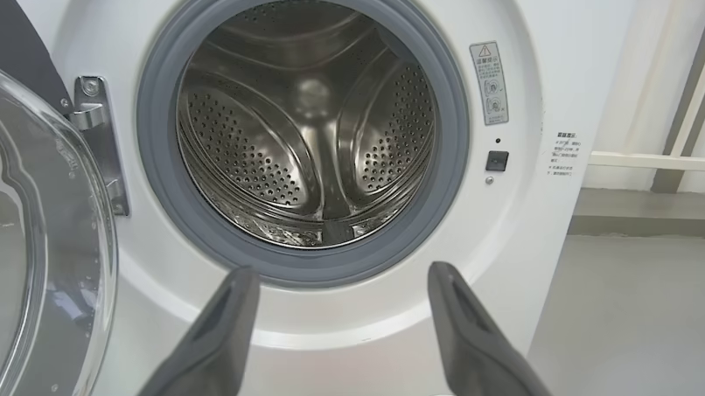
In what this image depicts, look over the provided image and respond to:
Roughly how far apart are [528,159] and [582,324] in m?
0.76

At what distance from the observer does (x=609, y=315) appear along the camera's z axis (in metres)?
1.07

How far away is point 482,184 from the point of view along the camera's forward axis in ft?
1.56

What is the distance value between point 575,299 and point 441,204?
860 millimetres

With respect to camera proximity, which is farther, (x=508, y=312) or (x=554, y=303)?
(x=554, y=303)

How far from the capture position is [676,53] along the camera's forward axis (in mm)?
1373

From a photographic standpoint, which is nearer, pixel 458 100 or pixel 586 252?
pixel 458 100

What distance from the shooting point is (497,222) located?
0.49m

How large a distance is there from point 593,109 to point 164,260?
1.619ft

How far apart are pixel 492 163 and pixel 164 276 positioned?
40.6cm

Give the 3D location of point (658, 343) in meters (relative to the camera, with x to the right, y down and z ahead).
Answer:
(0.743, 0.354, 0.979)

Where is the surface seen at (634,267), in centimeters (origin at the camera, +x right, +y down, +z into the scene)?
(91.4, 22.3, 133.4)

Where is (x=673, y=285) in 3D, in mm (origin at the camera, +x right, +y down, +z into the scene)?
(986, 267, 1253)

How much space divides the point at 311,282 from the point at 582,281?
1.02 m

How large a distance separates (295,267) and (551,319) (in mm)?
785

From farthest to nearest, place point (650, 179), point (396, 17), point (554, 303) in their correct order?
point (650, 179)
point (554, 303)
point (396, 17)

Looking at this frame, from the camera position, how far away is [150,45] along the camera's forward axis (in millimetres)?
415

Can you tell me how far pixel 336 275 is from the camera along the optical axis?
50.9cm

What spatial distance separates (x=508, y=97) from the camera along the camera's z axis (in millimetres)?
441

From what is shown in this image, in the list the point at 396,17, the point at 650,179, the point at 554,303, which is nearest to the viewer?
the point at 396,17

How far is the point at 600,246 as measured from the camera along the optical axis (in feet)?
4.65

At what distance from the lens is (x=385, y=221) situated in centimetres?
50.9

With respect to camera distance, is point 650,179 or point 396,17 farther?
point 650,179
